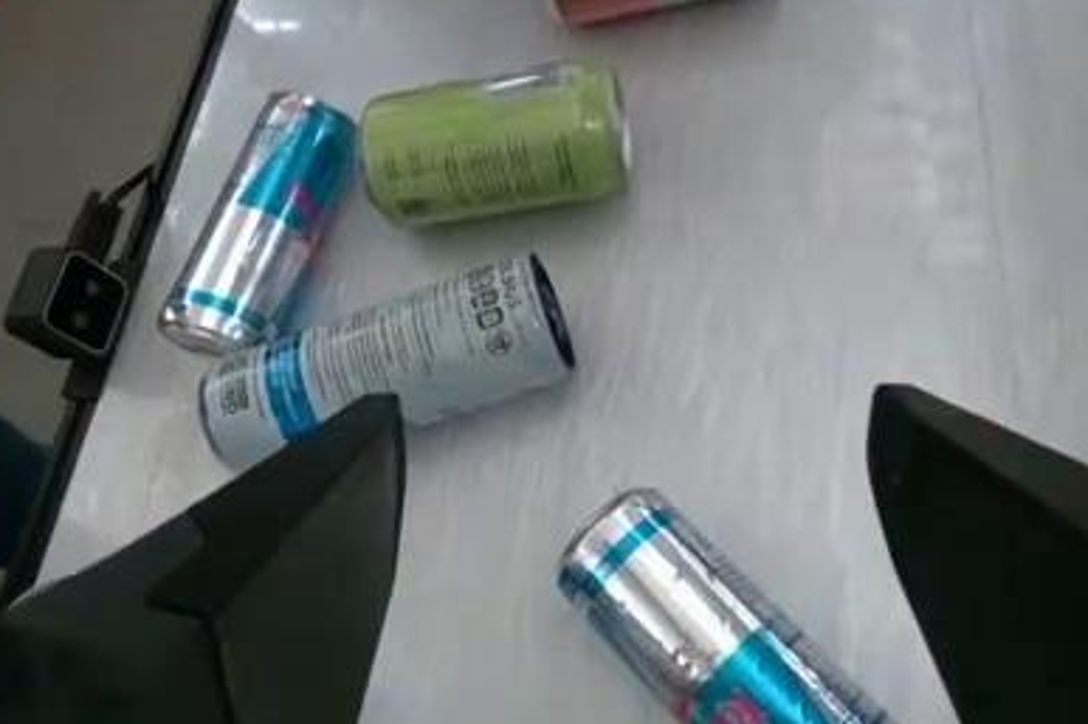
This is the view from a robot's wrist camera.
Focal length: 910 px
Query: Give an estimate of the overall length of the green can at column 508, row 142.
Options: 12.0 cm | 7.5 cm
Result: 12.0 cm
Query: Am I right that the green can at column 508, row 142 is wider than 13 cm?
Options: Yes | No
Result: No
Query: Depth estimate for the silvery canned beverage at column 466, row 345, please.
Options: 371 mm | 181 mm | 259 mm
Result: 371 mm
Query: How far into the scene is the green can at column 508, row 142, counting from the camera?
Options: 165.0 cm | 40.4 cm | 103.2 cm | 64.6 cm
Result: 40.4 cm
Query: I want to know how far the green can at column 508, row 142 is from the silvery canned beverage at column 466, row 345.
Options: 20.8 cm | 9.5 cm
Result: 9.5 cm
